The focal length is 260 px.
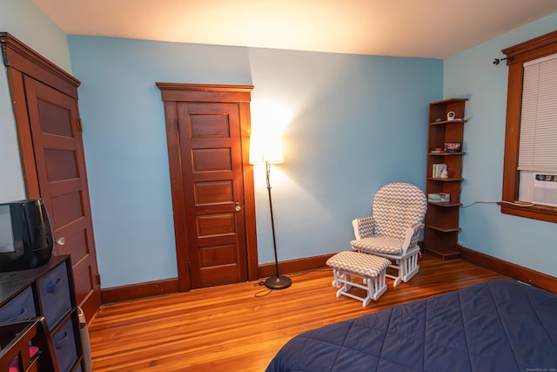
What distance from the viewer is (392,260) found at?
3482 mm

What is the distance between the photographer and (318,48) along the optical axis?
3.02 meters

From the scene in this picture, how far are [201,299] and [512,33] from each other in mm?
4341

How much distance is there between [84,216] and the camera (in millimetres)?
2477

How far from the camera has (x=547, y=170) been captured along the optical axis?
2.61m

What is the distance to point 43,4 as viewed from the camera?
1.98 m

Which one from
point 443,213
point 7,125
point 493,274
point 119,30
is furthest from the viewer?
point 443,213

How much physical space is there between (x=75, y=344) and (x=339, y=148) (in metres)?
2.98

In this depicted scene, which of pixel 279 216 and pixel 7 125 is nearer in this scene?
pixel 7 125

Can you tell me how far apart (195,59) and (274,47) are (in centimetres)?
88

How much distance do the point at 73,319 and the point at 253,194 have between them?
6.22 ft

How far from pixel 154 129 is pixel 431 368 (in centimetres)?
283

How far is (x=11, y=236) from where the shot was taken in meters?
1.24

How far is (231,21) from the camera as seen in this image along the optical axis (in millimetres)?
2338

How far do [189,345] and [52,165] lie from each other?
5.79 feet

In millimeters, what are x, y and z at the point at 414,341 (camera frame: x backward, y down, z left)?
(-1196, 709, -620)

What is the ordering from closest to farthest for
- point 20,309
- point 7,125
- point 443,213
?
point 20,309
point 7,125
point 443,213

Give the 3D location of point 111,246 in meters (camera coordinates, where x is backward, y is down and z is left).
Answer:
(-2.70, 0.62, 1.71)

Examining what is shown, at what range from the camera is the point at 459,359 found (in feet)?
3.54

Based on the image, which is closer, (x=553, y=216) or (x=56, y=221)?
(x=56, y=221)

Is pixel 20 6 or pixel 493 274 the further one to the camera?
pixel 493 274

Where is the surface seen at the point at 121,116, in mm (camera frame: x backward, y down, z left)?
(-2605, -690, 1556)

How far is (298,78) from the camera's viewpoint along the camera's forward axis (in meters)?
3.07
